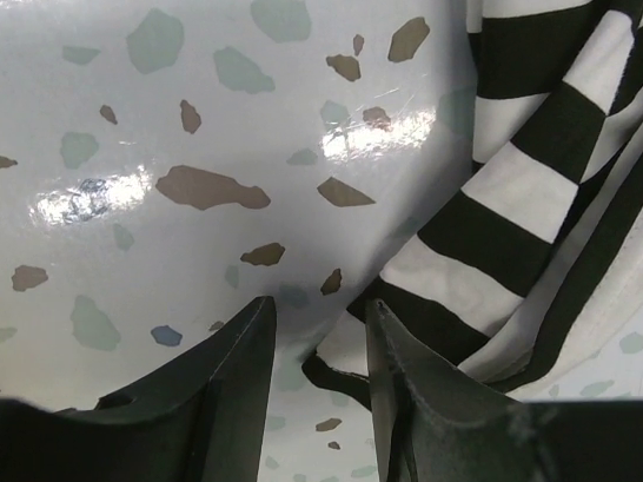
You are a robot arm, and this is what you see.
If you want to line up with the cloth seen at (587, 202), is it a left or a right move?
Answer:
Right.
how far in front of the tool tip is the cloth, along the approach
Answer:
23 millimetres.
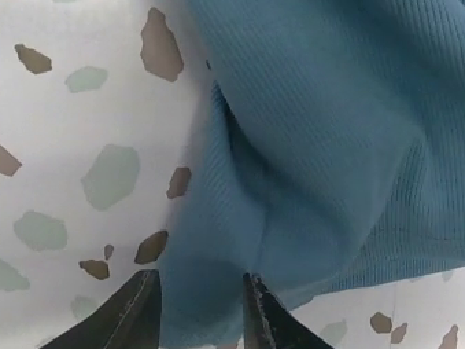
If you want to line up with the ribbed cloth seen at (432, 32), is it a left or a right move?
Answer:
Right.
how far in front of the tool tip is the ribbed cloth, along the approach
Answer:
50 millimetres.
